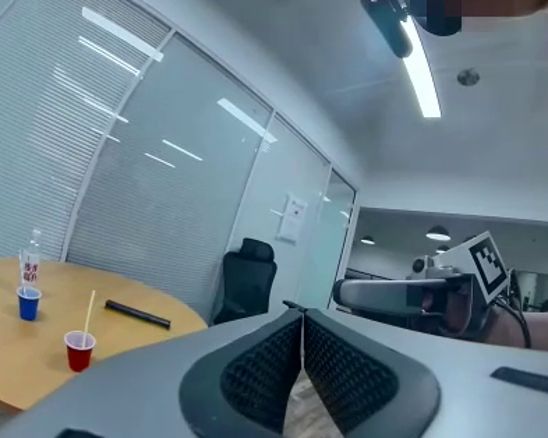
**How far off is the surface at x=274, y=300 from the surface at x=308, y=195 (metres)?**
~1.202 m

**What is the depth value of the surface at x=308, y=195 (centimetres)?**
~234.2 cm

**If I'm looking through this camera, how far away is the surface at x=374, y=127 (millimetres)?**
~2625 mm

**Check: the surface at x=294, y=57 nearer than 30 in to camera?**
No

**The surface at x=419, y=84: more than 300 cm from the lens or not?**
No

